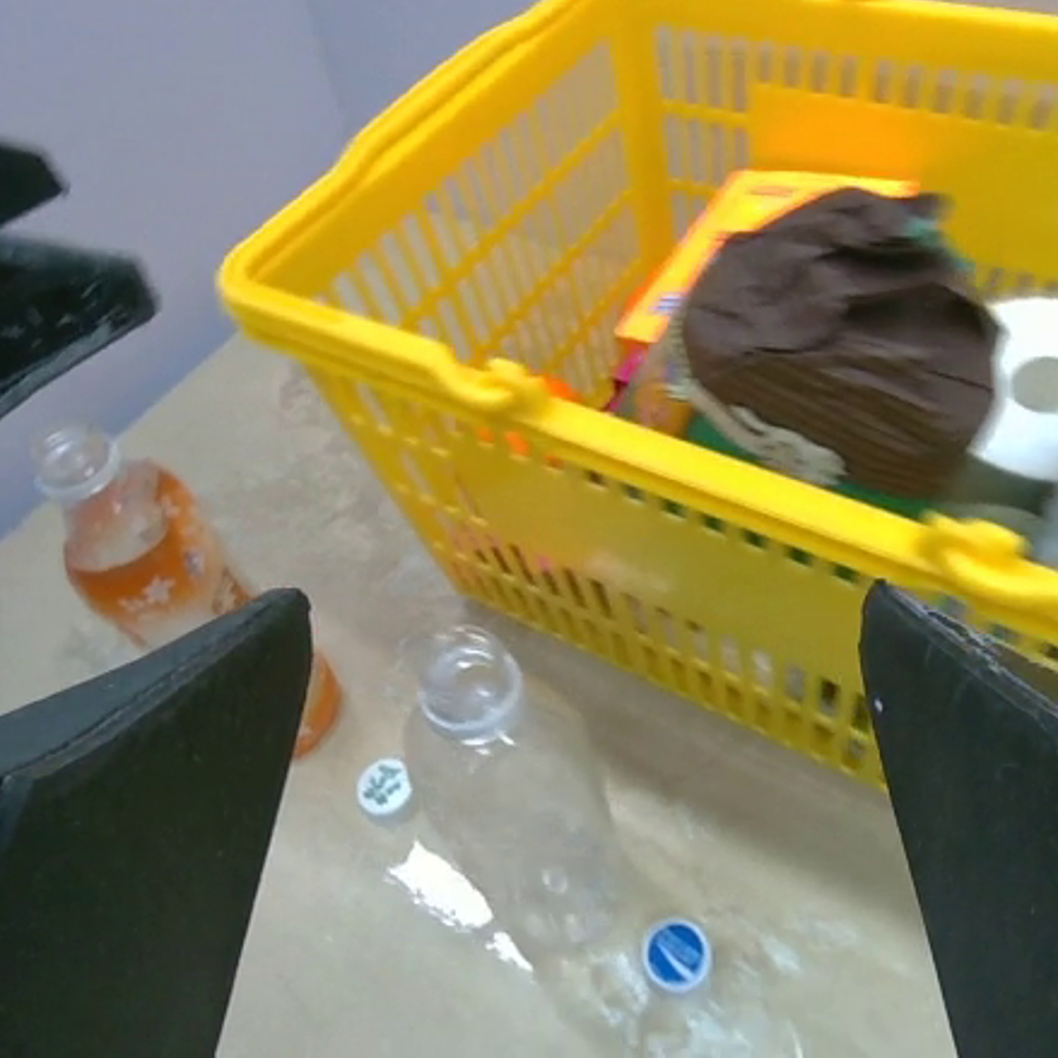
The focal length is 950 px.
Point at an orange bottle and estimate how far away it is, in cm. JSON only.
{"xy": [165, 565], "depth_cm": 37.3}
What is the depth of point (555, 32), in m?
0.48
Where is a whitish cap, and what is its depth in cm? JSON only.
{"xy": [381, 791], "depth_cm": 46.9}
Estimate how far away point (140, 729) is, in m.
0.09
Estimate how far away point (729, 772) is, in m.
0.46
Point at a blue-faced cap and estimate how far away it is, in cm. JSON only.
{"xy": [673, 953], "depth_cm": 40.1}
